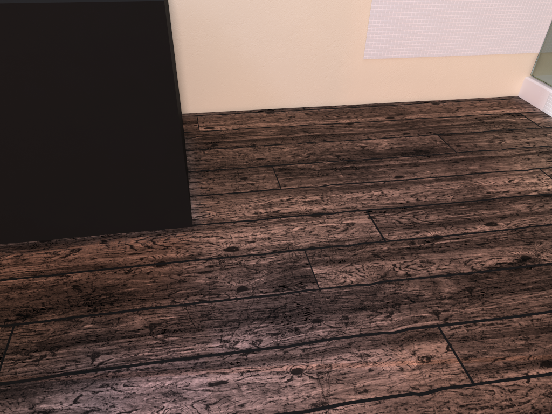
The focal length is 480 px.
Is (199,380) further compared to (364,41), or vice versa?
(364,41)

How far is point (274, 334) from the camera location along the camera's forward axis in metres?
1.38

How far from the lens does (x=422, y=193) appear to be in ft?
6.58

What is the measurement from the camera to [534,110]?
2.77m

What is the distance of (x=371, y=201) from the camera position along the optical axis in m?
1.94

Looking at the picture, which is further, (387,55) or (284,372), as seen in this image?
(387,55)

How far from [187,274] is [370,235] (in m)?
0.68

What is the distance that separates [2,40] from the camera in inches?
49.5

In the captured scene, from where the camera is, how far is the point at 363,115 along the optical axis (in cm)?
268

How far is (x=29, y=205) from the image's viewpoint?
1.59 m

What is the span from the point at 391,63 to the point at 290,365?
1.99 metres

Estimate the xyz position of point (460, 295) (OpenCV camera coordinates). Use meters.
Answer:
(0.59, 0.22, 1.52)

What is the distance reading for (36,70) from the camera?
132cm

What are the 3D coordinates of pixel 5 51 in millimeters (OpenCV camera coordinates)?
(-723, -466, 1274)

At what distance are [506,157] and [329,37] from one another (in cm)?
109

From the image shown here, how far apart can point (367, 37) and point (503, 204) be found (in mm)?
1193

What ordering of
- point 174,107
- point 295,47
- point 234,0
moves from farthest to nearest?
point 295,47, point 234,0, point 174,107

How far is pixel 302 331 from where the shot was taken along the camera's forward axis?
139cm

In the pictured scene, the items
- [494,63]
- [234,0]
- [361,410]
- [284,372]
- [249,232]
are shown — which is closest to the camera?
[361,410]

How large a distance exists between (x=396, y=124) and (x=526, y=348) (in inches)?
60.0

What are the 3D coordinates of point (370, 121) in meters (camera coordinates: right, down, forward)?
(0.51, -0.57, 2.60)

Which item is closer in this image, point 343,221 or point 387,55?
point 343,221

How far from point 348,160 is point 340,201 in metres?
0.37
